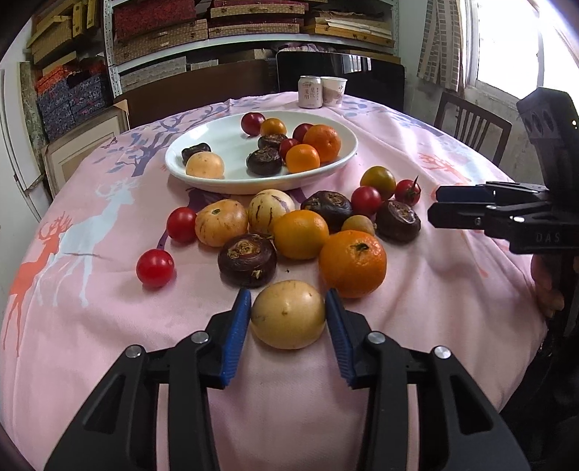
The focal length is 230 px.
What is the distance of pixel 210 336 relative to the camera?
0.076 meters

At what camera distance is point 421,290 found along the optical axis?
0.449ft

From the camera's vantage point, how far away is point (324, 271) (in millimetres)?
137

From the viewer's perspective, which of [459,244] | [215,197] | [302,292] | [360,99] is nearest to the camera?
[302,292]

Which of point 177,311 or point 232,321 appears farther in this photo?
point 177,311

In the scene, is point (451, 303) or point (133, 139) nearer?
point (451, 303)

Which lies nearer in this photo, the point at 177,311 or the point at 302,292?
the point at 302,292

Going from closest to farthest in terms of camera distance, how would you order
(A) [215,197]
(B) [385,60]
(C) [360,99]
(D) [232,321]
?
(D) [232,321]
(A) [215,197]
(C) [360,99]
(B) [385,60]

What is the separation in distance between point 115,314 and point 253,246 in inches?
4.70

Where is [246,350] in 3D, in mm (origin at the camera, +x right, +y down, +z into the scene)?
(-25, 66, 117)

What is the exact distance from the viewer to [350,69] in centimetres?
109.9

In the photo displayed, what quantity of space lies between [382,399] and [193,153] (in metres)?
0.299

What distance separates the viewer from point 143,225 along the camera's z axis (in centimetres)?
20.2

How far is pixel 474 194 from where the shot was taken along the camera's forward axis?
15.7 centimetres

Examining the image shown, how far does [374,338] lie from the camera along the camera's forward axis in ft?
0.242

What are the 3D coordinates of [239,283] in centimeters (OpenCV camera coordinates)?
(-3.4, 3.2, 14.7)

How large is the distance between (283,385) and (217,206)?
0.451 feet

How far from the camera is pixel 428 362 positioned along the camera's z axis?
2.44 inches

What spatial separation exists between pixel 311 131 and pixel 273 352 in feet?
0.756

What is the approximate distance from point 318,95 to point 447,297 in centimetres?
56.0

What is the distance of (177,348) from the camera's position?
0.067 meters

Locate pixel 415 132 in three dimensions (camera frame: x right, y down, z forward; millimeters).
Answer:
(273, -224, 401)

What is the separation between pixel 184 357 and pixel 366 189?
189mm
